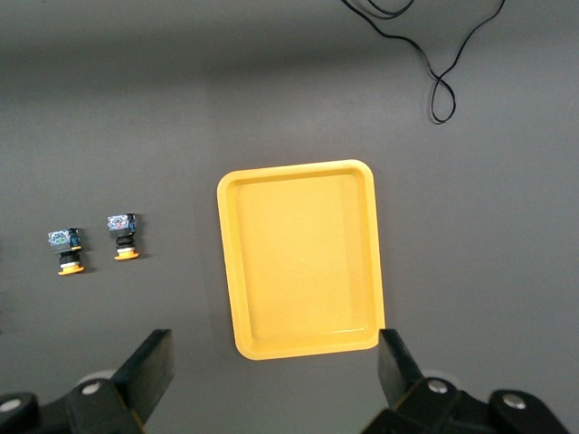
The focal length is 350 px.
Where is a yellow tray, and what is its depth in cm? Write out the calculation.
Pixel: (303, 258)
Opposite edges: (293, 166), (312, 355)
Size in pixels = sqrt((312 - 293)^2 + (355 - 166)^2) = 190 px
Real size ≈ 33.5 cm
Depth = focal length * real size / size in pixels = 350 * 33.5 / 190 = 61.7 cm
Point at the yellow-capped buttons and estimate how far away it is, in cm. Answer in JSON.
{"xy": [65, 250], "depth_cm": 60.7}
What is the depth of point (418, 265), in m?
0.634
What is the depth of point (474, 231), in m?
0.629
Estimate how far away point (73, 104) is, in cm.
60.9
